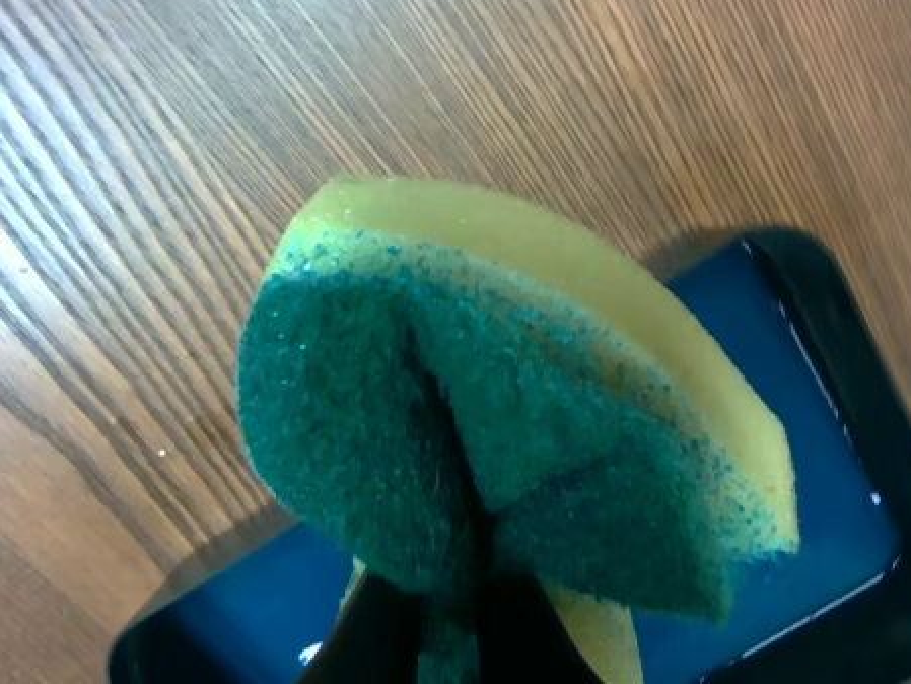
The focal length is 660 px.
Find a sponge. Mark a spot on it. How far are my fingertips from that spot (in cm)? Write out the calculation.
Where the fingertips would meet: at (447, 553), depth ≈ 9.5 cm
Sponge: at (508, 421), depth ≈ 7.1 cm
Ahead = object depth − fingertip depth = 7.1 − 9.5 = -2.4 cm
Right of the fingertips ≈ 0.7 cm
Down from the fingertips ≈ -2.3 cm
Straight-line distance = √(ahead² + right² + down²) = √((-2.4)² + 0.7² + (-2.3)²) = 3.4 cm
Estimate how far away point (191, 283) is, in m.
0.222
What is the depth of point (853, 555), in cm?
26.4
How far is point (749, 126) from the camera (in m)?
0.219
